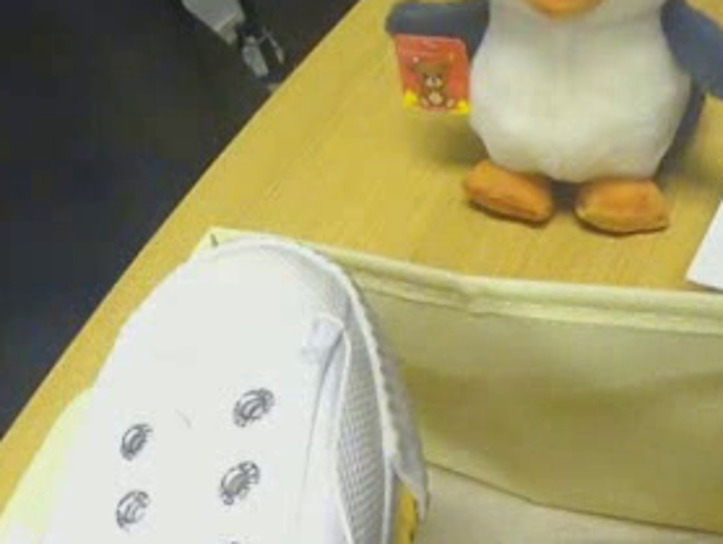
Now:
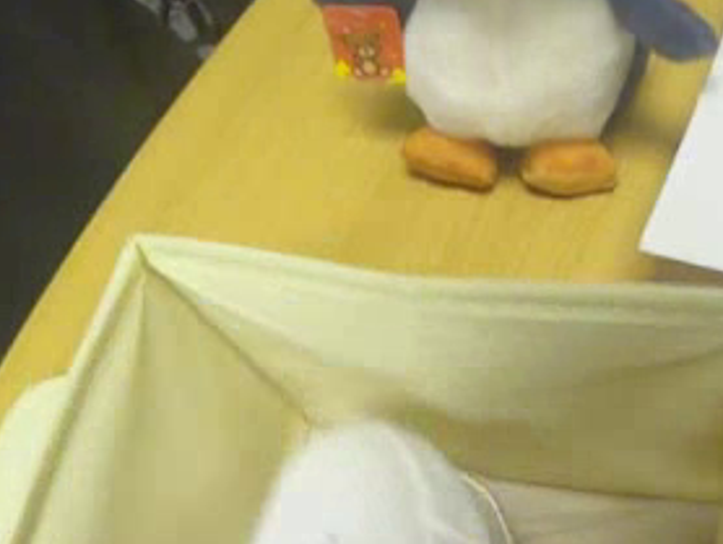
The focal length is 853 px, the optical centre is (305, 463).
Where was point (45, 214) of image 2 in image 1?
[109, 233]
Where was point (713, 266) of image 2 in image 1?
out of view
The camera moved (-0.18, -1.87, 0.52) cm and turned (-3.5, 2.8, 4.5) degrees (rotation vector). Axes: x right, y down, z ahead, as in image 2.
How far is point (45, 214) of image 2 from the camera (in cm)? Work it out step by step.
Match in image 1: (109, 233)
Lens distortion: too large to triangulate
Estimated depth ≈ 91.6 cm
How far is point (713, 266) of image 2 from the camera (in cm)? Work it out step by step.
Match in image 1: out of view, so can't triangulate
Estimated depth ≈ 28.8 cm
